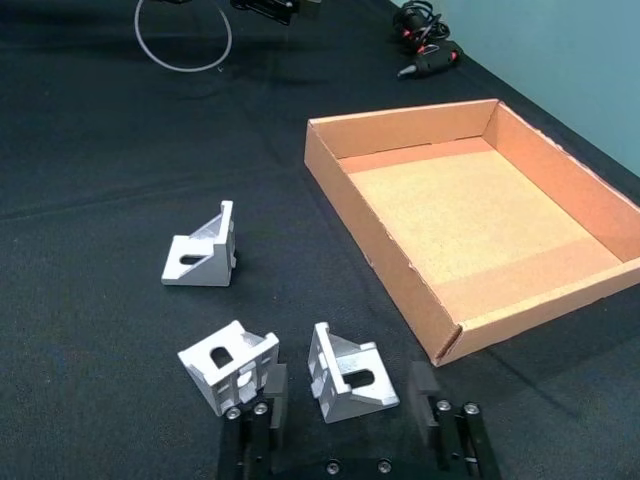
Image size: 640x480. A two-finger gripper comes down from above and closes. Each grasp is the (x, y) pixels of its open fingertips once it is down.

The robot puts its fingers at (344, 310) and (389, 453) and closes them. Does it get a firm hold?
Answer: Yes

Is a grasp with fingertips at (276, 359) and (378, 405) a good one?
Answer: No

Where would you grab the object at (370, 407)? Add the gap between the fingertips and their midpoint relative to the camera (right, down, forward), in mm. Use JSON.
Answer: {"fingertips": [[307, 314], [377, 459]], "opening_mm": 81, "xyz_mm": [10, 71, 201]}

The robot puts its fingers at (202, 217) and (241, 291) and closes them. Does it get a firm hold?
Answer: Yes

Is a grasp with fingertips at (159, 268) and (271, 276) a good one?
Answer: No

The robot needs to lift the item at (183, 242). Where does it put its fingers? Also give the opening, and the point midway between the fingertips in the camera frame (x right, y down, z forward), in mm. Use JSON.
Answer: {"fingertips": [[163, 252], [271, 256]], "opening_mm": 65, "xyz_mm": [-62, 8, 242]}

